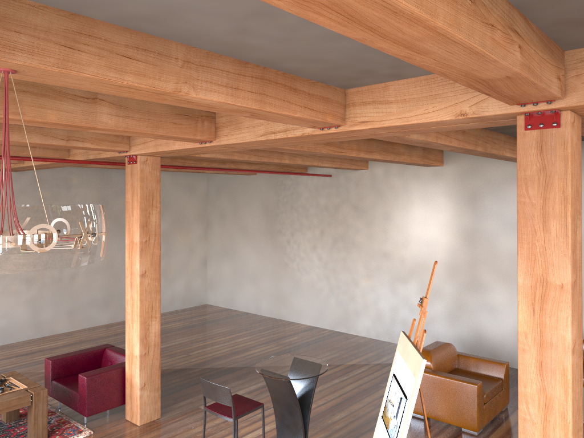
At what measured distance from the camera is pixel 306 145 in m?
5.72

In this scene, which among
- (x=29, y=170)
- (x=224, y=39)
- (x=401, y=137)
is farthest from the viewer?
(x=29, y=170)

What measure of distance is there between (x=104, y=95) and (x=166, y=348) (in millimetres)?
5975

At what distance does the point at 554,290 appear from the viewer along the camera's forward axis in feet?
9.58

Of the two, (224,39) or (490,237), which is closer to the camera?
(224,39)

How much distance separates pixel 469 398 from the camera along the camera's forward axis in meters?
5.52

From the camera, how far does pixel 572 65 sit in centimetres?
276

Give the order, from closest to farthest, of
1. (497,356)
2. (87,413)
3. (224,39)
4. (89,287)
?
(224,39) < (87,413) < (497,356) < (89,287)

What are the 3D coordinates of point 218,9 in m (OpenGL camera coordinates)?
(-0.32, 0.80, -2.16)

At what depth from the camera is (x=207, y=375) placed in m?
7.39

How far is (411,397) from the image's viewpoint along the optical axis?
10.6 ft

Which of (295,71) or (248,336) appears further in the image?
(248,336)

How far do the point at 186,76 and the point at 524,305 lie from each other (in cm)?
236

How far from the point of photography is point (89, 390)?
222 inches

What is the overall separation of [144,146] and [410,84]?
10.5 feet

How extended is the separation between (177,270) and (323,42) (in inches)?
391

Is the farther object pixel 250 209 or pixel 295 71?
pixel 250 209

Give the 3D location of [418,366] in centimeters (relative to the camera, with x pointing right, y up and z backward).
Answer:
(81, -110, -325)

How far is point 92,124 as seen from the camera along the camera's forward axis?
12.5 ft

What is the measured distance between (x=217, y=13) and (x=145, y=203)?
3.96 m

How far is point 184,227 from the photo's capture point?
39.2 ft

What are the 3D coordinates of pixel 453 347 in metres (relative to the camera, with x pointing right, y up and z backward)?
(2.08, -1.95, -6.48)

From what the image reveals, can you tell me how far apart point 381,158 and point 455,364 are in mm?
2831
